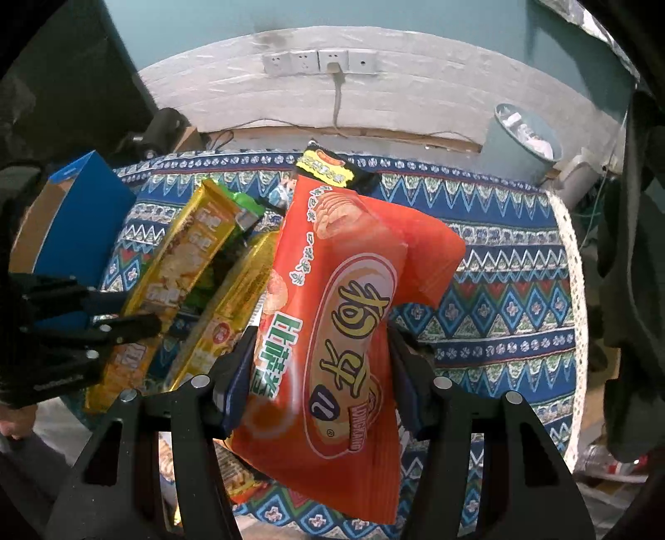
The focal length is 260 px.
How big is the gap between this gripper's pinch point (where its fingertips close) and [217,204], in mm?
120

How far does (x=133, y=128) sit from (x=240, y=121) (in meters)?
0.430

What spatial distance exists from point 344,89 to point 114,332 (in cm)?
83.3

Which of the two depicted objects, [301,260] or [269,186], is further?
[269,186]

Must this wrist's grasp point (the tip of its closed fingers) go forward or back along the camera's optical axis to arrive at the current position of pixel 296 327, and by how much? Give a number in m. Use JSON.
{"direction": "back", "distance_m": 0.041}

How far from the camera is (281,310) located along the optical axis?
9.3 centimetres

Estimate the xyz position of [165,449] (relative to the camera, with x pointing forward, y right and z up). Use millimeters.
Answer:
(117, -106, -122)

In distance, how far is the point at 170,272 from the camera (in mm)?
163

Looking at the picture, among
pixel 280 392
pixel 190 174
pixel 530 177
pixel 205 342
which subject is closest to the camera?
pixel 280 392

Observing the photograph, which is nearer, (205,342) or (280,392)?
(280,392)

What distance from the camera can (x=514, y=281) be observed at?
0.224 metres

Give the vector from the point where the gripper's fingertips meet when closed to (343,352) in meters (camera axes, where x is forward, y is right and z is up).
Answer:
(-0.045, 0.006, 0.008)

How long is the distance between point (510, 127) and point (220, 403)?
2.480 feet

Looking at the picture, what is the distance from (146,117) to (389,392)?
3.687 ft

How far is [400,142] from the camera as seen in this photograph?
79.4cm

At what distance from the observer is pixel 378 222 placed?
3.67 inches

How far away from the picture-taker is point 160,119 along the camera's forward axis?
693 millimetres

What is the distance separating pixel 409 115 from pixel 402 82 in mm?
132

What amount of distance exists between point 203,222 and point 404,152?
2.619ft

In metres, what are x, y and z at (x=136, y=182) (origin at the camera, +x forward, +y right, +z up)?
(0.323, -0.303, 0.143)

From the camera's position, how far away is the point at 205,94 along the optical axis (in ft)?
2.269

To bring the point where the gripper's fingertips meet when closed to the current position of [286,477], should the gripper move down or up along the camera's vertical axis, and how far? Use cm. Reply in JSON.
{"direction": "down", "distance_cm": 4.5}

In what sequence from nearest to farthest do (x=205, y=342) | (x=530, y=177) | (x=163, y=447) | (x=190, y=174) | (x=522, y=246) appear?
1. (x=163, y=447)
2. (x=205, y=342)
3. (x=522, y=246)
4. (x=190, y=174)
5. (x=530, y=177)

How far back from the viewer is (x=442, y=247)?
0.100 m

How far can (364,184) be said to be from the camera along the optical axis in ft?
0.832

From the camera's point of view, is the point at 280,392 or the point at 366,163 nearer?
the point at 280,392

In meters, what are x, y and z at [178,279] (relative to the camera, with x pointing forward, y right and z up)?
(0.168, -0.105, -0.007)
